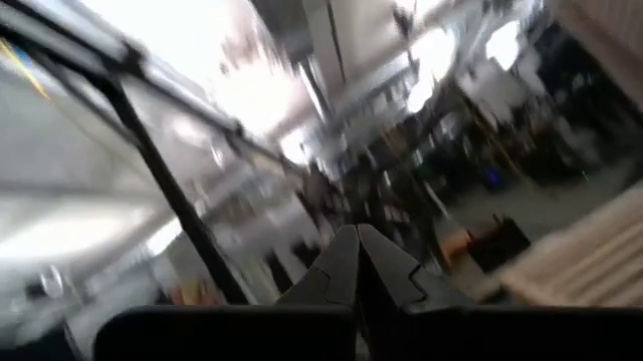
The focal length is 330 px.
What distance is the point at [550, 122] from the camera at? around 426.5 centimeters
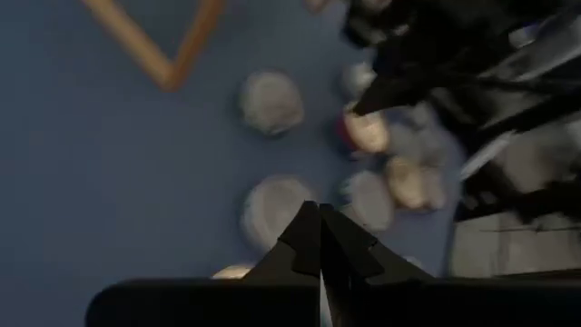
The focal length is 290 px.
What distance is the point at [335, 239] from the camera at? around 7.8 centimeters
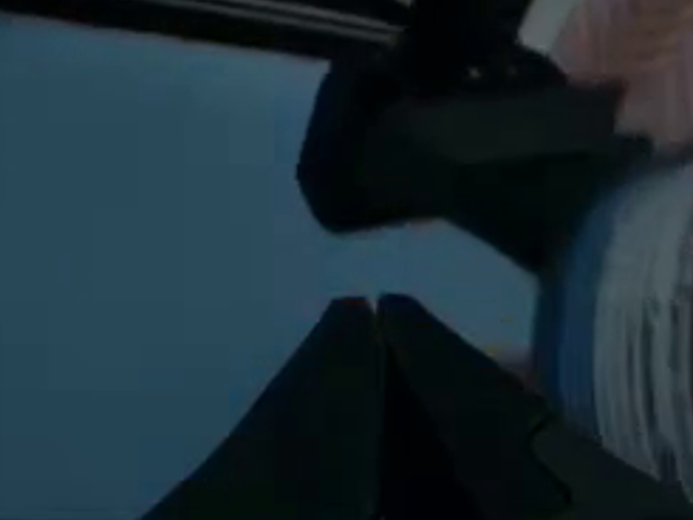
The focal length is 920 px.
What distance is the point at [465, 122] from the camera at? around 16.8 centimeters
